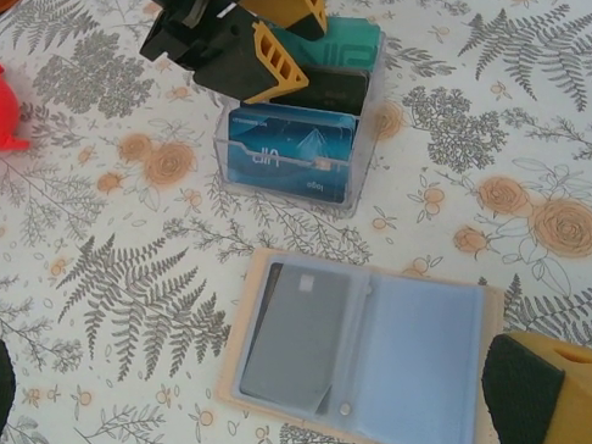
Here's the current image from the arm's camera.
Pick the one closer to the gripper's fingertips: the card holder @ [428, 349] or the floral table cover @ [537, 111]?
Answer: The card holder.
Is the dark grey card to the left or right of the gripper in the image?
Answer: Right.
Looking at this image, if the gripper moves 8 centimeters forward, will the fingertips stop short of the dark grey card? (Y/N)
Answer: Y.
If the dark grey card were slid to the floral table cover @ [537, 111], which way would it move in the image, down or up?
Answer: Up.
